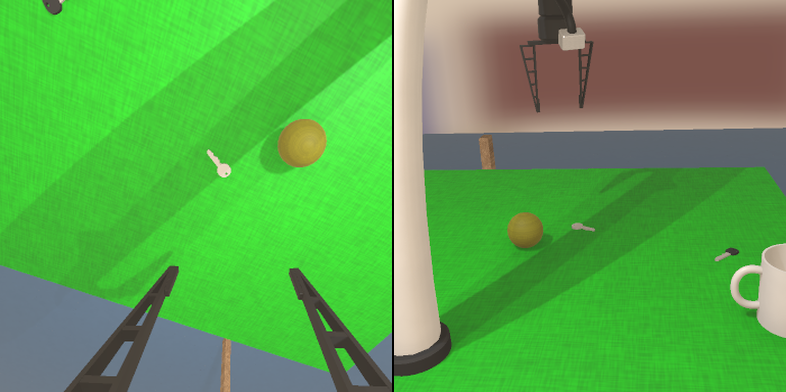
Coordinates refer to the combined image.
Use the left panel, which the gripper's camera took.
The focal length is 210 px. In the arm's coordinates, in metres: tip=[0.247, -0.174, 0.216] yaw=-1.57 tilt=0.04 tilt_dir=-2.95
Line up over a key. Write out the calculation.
Key: at (221, 167)
Where the gripper would land: (233, 181)
Error right in the picture: about -0.018 m
Error up in the picture: about 0.023 m
Picture right, in the arm's axes = (cos(yaw), sin(yaw)) = (cos(-1.57), sin(-1.57)) = (0.001, -1.000)
Picture up, in the arm's axes = (-sin(yaw), cos(yaw)) = (1.000, 0.001)
Move = error right * picture right + error up * picture up = -0.018 * (0.001, -1.000) + 0.023 * (1.000, 0.001) = (0.023, 0.018) m
Goal = tip + move = (0.247, -0.174) + (0.023, 0.018) = (0.270, -0.156) m
Length of the move = sqrt(0.023^2 + 0.018^2) = 0.029 m
Lined up before the move (within 0.02 m)? 0.029 >= 0.02, so no
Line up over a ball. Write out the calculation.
Ball: at (301, 143)
Where the gripper would land: (233, 181)
Error right in the picture: about 0.082 m
Error up in the picture: about 0.064 m
Picture right, in the arm's axes = (cos(yaw), sin(yaw)) = (cos(-1.57), sin(-1.57)) = (0.001, -1.000)
Picture up, in the arm's axes = (-sin(yaw), cos(yaw)) = (1.000, 0.001)
Move = error right * picture right + error up * picture up = 0.082 * (0.001, -1.000) + 0.064 * (1.000, 0.001) = (0.064, -0.082) m
Goal = tip + move = (0.247, -0.174) + (0.064, -0.082) = (0.311, -0.256) m
Length of the move = sqrt(0.064^2 + (-0.082)^2) = 0.104 m
Lined up before the move (within 0.02 m)? 0.104 >= 0.02, so no
